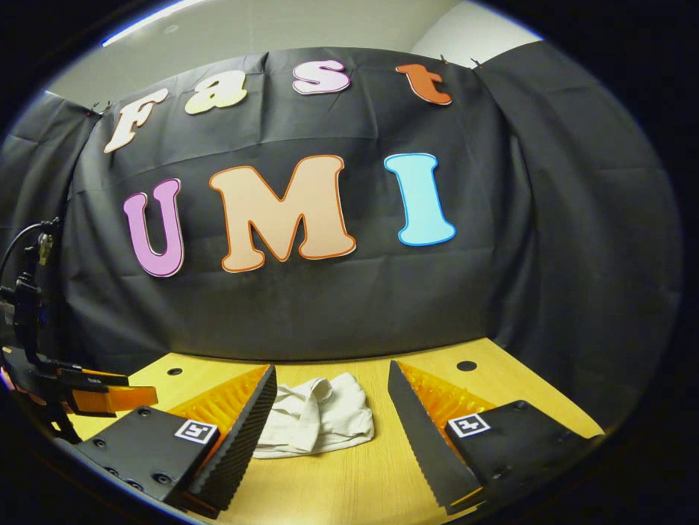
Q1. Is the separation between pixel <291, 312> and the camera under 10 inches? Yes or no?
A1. no

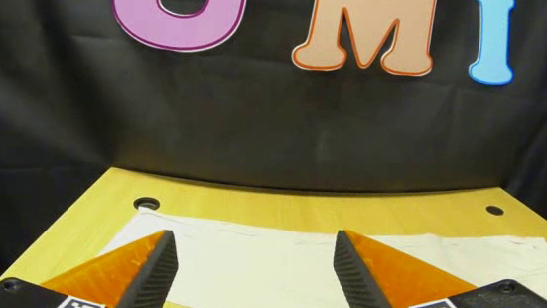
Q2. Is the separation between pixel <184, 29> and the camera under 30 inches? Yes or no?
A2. yes

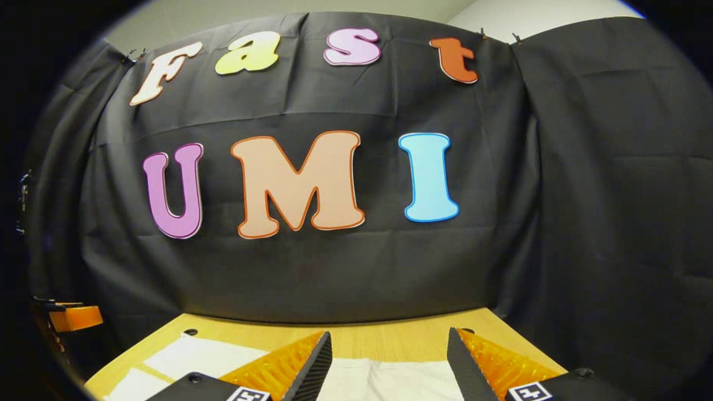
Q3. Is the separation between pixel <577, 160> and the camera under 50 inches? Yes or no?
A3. yes

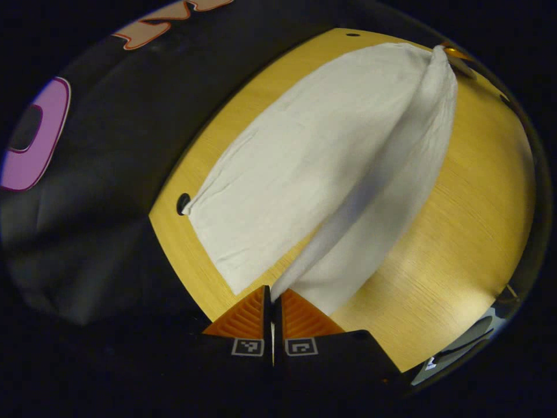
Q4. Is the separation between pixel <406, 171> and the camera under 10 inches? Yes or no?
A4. yes

